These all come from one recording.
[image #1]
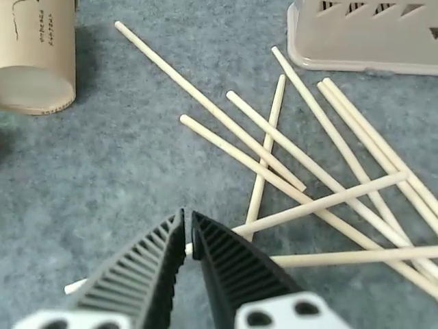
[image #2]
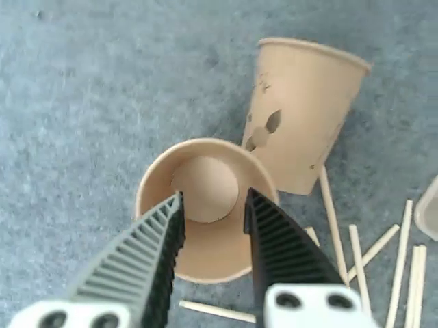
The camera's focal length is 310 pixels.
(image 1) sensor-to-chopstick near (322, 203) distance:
178 mm
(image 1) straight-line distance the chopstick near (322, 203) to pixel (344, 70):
107 mm
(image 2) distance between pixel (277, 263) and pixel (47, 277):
213 mm
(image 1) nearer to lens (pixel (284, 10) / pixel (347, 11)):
pixel (347, 11)
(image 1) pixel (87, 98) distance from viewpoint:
227 mm
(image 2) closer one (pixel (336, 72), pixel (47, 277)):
pixel (336, 72)
